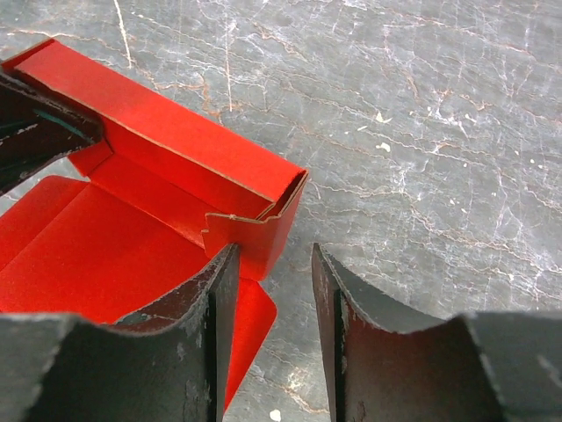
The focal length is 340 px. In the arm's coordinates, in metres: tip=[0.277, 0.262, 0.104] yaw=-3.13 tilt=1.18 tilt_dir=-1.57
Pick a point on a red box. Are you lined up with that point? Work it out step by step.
Red box: at (180, 188)
Spot straight below the gripper: (274, 254)
Gap right in the picture ~ -0.053 m
Gap up in the picture ~ 0.046 m
Picture right, in the arm's axes = (cos(yaw), sin(yaw)) = (cos(-3.13), sin(-3.13)) = (-1.000, -0.012)
Picture up, in the arm's axes = (-sin(yaw), cos(yaw)) = (0.012, -1.000)
Move = gap right * picture right + gap up * picture up = -0.053 * (-1.000, -0.012) + 0.046 * (0.012, -1.000) = (0.054, -0.045) m
Goal = tip + move = (0.277, 0.262) + (0.054, -0.045) = (0.331, 0.217) m
Distance to move = sqrt(0.054**2 + (-0.045)**2) = 0.070 m
Lined up (within 0.02 m)? 0.070 >= 0.02, so no
